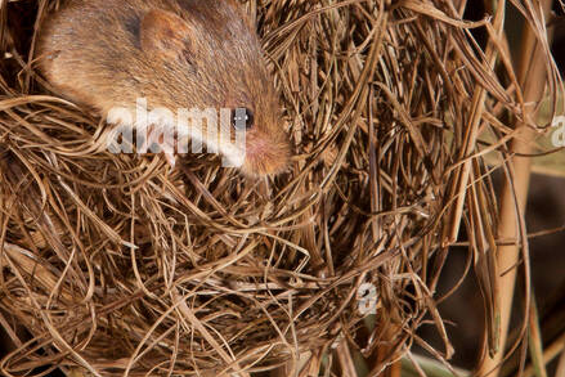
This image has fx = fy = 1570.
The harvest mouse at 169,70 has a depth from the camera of 10.0 inches.
